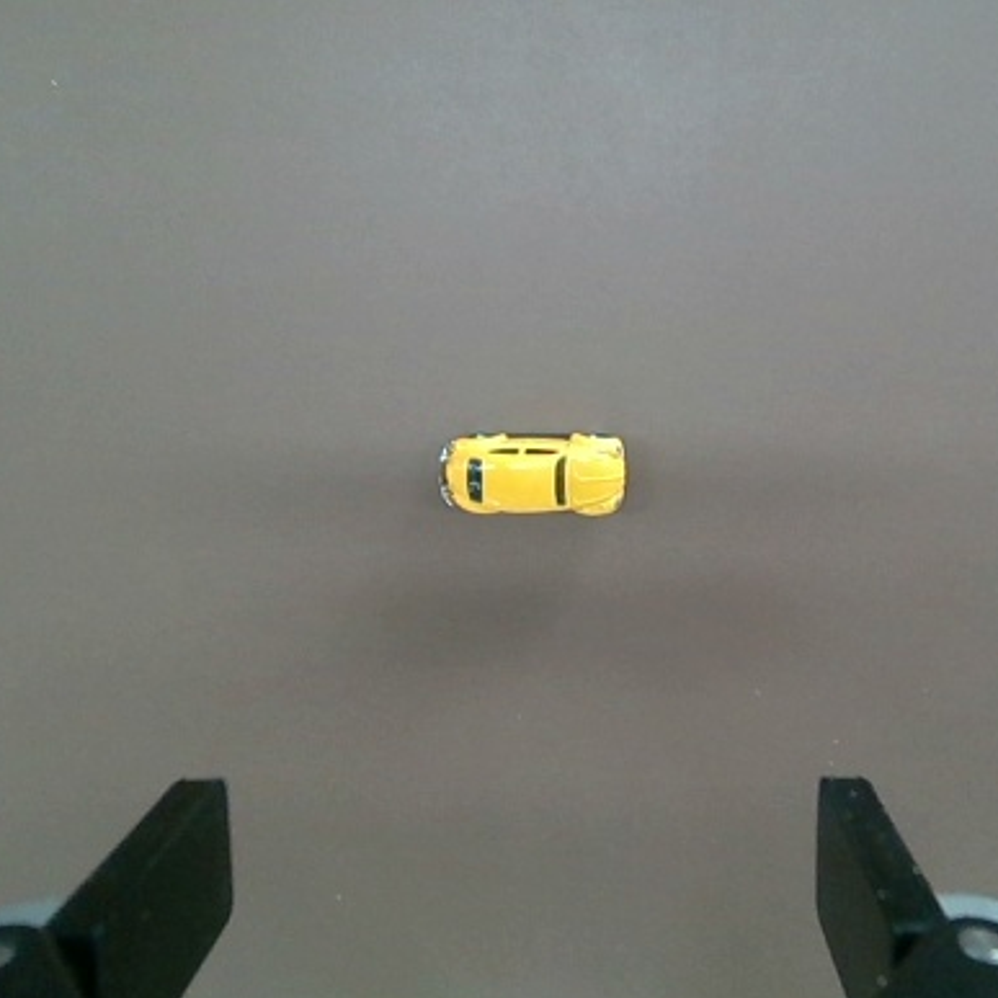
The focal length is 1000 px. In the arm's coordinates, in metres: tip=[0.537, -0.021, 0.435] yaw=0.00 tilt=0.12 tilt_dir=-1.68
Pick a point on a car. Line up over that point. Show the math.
Car: pixel (529, 475)
Where the gripper would land: (582, 375)
Offset right in the image ≈ -0.031 m
Offset up in the image ≈ -0.052 m
Image right, in the arm's axes = (cos(yaw), sin(yaw)) = (cos(0.00), sin(0.00)) = (1.000, 0.000)
Image up, in the arm's axes = (-sin(yaw), cos(yaw)) = (0.000, 1.000)
Move = offset right × image right + offset up × image up = -0.031 × (1.000, 0.000) + (-0.052) × (0.000, 1.000) = (-0.031, -0.052) m
Goal = tip + move = (0.537, -0.021) + (-0.031, -0.052) = (0.506, -0.073) m
Distance to move = √((-0.031)² + (-0.052)²) = 0.061 m
Already lined up (within 0.02 m)? 0.061 ≥ 0.02, so no
